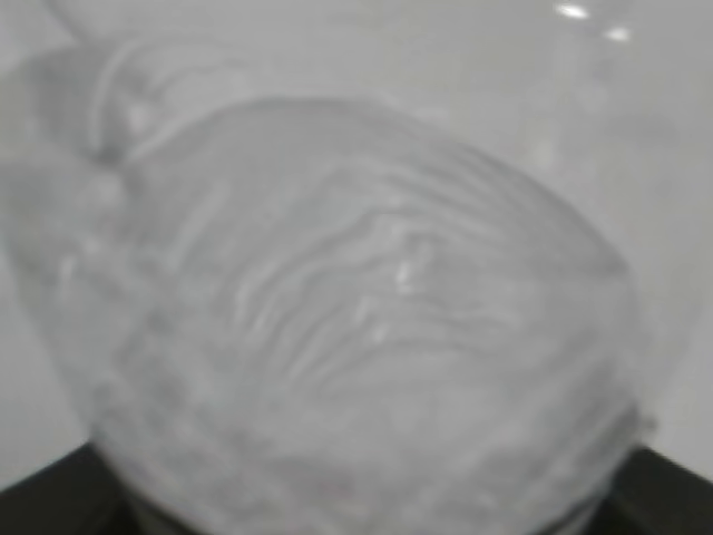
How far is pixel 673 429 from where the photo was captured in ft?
0.98

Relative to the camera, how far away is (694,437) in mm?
298
